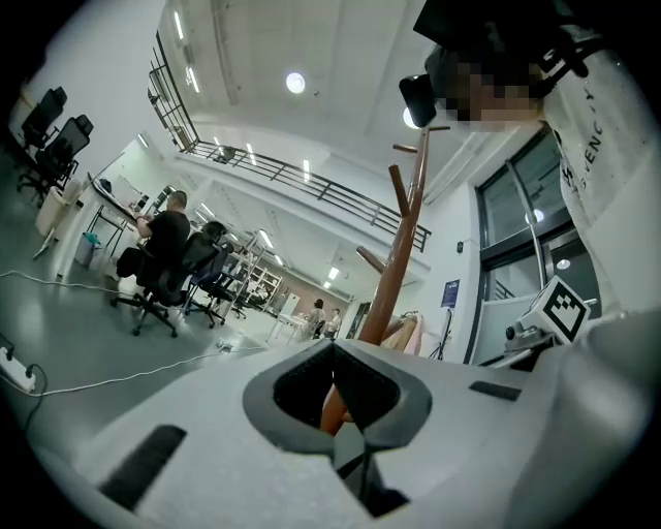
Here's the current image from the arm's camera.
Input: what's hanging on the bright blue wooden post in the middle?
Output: the post is brown, not blue
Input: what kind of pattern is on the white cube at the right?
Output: black and white square marker
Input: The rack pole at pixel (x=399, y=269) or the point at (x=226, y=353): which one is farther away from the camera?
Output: the point at (x=226, y=353)
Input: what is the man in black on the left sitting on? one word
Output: chair
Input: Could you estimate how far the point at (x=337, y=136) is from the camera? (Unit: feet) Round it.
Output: 12 feet
